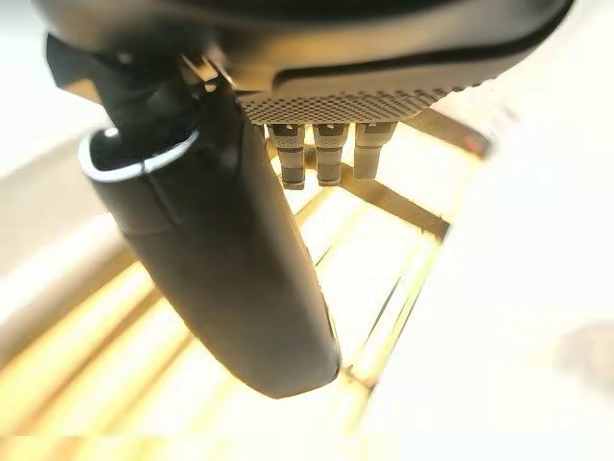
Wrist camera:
Prompt: The surface at 291,353 is how far from the camera? Reply in plain English.
Response: Close to 3.0 inches.

Prompt: What's the distance from my viewpoint to the surface at 356,91? Reply in plain English.
Response: I'd estimate 2.5 inches.

Prompt: Tell me the distance from the camera to the surface at 292,217. Reply in plain English.
Response: It's 2.8 inches away.

Prompt: the depth at the surface at 343,86? Reply in plain English.
Response: It's roughly 2.4 inches from the lens.

